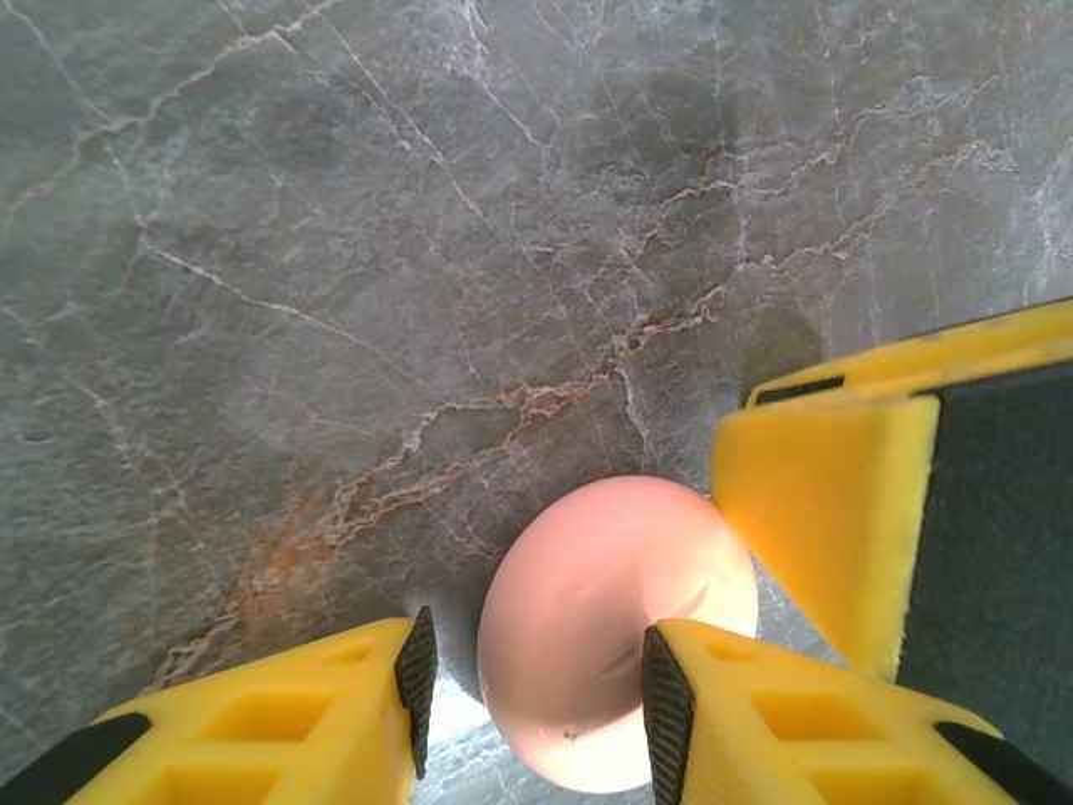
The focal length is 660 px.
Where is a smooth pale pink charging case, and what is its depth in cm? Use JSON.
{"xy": [631, 552], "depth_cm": 10.0}
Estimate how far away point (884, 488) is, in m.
0.074
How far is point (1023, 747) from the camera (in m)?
0.073
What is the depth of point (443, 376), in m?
0.097
